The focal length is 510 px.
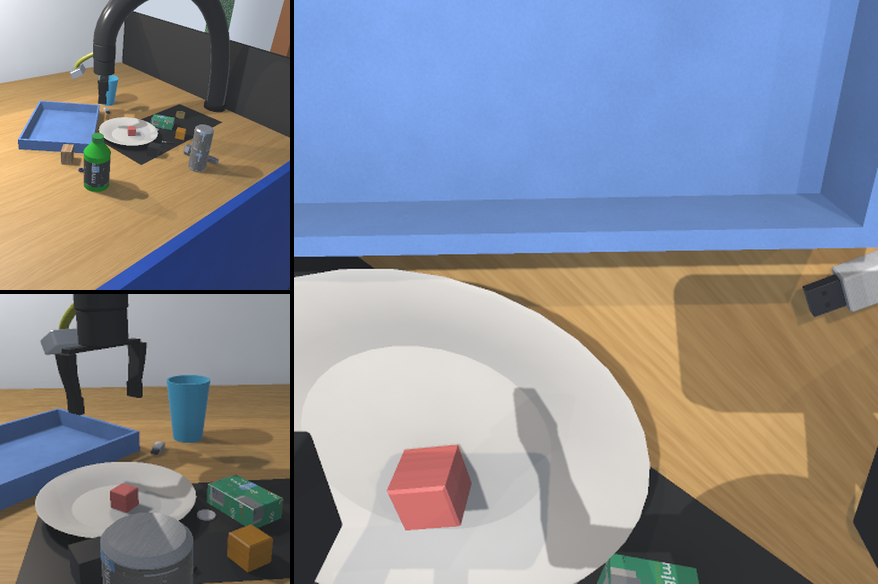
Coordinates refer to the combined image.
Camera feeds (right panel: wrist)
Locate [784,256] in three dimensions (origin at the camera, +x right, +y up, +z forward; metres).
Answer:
(0.073, 0.013, 0.187)

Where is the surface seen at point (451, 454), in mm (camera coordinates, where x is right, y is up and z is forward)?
(-59, -71, 222)

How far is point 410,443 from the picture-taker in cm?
22.9

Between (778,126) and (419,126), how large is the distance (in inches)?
4.50

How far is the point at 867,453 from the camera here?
0.233 metres

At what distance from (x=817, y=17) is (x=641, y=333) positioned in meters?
0.119

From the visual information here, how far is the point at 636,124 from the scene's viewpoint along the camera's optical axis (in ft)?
0.533

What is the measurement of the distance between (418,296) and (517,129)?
66 mm

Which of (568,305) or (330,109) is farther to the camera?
(568,305)

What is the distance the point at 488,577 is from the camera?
25.8 centimetres

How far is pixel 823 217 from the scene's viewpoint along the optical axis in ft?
0.502

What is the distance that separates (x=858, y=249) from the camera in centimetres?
18.6

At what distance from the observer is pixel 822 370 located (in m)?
0.212

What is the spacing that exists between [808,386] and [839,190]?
92mm

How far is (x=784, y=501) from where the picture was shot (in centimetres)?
24.9

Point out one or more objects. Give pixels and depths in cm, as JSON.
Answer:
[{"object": "plug", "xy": [870, 279], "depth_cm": 17.9}, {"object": "plate", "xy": [418, 391], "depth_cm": 21.4}, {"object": "block", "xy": [430, 488], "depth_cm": 20.7}]
